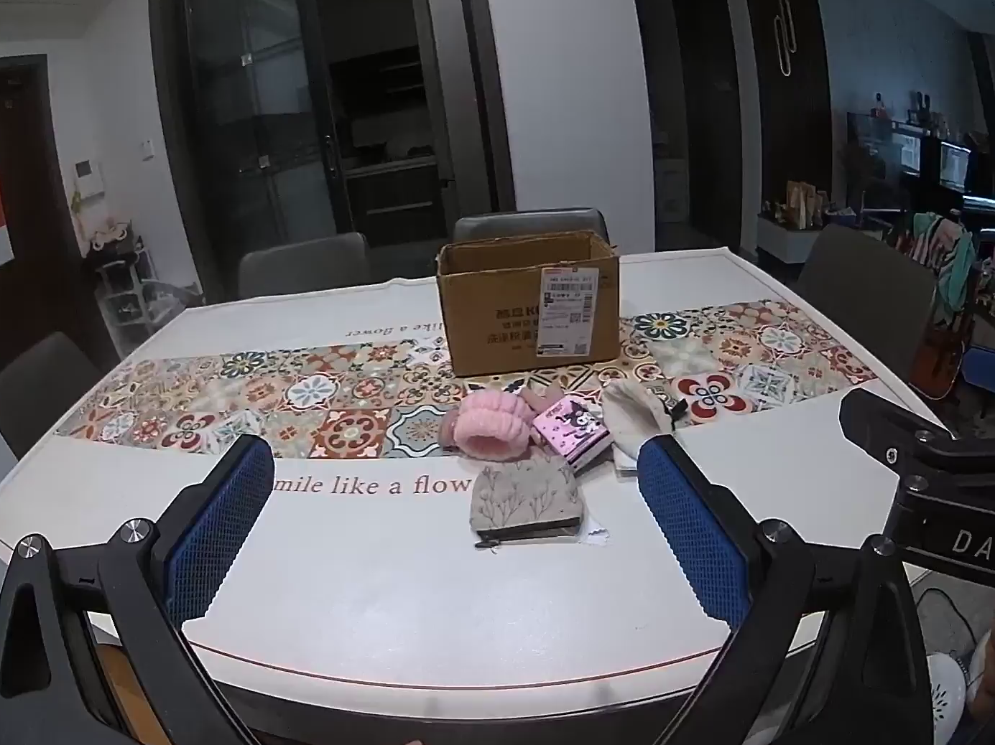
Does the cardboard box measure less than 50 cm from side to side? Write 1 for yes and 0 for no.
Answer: 1
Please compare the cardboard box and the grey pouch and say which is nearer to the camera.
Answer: Comparing the cardboard box with the grey pouch, the nearer to the camera is the grey pouch.
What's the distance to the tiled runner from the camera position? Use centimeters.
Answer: From the viewpoint of this photo, the tiled runner is 59.4 cm away.
